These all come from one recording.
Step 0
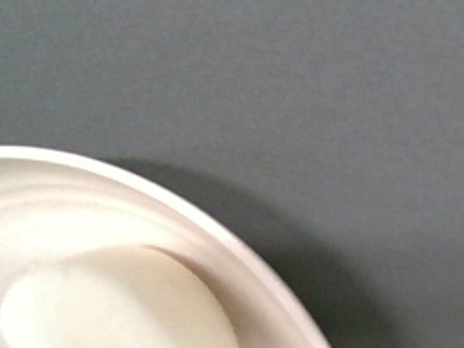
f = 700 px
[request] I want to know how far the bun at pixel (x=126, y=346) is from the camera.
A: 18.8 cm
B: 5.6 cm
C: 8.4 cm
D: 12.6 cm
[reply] A: 18.8 cm
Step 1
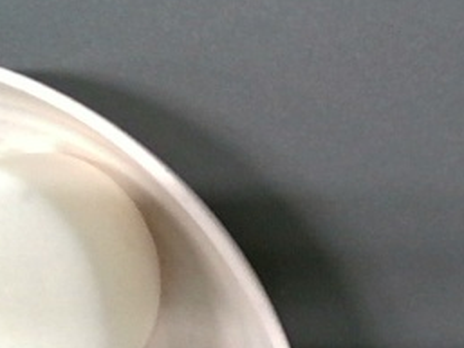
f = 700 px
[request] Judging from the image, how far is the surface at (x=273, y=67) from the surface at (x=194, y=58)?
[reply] 2.1 cm
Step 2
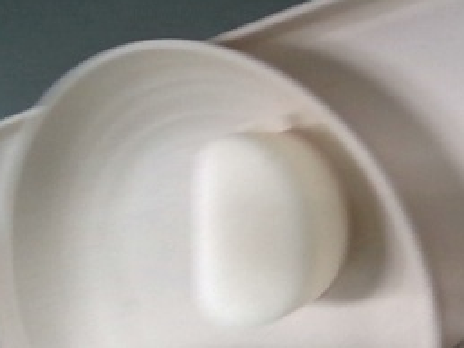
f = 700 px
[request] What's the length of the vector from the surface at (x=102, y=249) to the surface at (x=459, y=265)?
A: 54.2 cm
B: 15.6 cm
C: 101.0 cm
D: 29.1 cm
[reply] B: 15.6 cm
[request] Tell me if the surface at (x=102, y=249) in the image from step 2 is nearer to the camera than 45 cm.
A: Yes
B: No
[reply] A: Yes
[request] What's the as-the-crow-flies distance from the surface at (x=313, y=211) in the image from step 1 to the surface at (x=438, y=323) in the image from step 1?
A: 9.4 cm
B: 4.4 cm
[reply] B: 4.4 cm
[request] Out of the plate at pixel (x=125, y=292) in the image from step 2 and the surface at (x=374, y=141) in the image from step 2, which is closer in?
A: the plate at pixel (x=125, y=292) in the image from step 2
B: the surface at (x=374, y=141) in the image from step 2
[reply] B: the surface at (x=374, y=141) in the image from step 2
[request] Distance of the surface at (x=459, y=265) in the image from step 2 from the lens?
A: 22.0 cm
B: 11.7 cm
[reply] A: 22.0 cm
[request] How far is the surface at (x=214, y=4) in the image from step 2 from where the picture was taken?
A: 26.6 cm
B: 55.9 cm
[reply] A: 26.6 cm
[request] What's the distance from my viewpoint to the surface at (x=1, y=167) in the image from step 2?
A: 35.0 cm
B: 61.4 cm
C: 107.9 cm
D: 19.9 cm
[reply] A: 35.0 cm
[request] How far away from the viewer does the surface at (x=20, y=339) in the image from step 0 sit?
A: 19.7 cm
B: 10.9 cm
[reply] A: 19.7 cm
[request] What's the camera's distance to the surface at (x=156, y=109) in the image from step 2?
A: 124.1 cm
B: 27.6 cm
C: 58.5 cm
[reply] B: 27.6 cm
